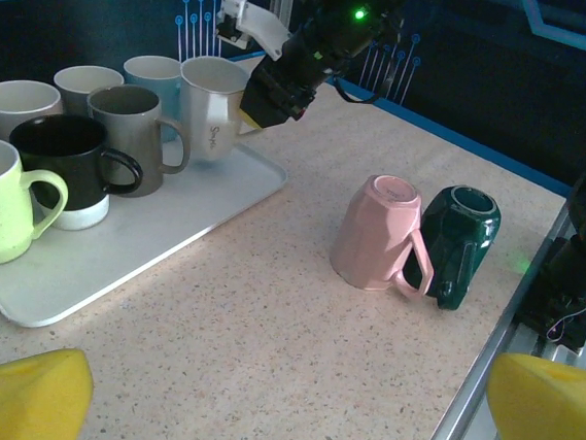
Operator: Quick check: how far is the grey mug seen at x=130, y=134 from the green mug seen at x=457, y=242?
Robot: About 0.368 metres.
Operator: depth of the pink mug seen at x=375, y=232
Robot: About 0.405 metres.
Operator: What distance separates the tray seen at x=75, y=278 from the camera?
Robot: About 0.390 metres.
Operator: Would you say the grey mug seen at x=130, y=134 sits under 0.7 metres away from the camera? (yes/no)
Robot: Yes.
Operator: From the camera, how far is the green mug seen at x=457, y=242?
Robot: About 0.412 metres.
